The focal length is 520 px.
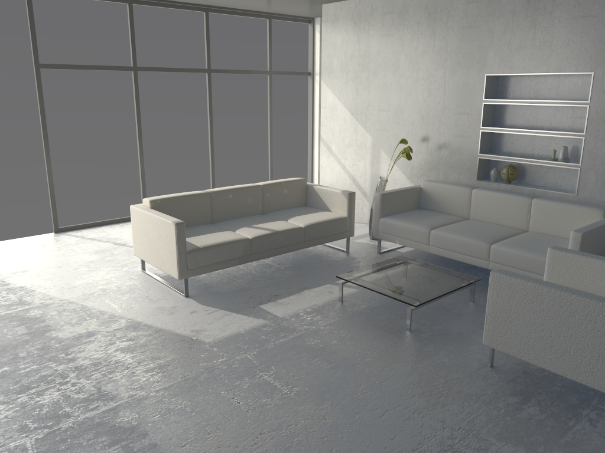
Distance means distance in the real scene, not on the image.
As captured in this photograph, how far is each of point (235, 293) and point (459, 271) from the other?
6.45 feet

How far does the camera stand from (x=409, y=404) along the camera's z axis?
8.65ft

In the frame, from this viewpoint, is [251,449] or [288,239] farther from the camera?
[288,239]

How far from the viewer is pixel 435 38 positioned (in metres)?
5.12

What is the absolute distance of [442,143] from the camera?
525 centimetres

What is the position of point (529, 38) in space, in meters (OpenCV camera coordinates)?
(1.92, -1.60, 4.44)

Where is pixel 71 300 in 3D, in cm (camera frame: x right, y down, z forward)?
(-172, 55, 390)

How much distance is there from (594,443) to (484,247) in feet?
6.43

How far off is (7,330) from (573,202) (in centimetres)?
430

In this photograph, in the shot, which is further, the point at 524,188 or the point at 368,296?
the point at 524,188

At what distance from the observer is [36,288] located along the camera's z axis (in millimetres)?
4123

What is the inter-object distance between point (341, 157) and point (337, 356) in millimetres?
3637

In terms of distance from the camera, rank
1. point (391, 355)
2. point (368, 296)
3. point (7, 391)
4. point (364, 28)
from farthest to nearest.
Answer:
point (364, 28) > point (368, 296) > point (391, 355) > point (7, 391)

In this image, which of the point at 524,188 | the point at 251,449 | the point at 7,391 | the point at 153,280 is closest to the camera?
the point at 251,449

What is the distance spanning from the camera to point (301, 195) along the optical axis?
5.31 meters

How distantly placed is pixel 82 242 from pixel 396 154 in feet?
11.3

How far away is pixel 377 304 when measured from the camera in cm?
385

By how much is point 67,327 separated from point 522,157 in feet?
13.2

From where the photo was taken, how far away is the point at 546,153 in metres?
4.70

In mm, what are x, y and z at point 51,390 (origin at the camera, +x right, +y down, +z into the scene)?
(-1310, 860, 2737)

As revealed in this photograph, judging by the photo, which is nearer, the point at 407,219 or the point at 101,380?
the point at 101,380

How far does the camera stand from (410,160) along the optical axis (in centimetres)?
510

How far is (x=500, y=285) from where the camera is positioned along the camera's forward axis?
109 inches
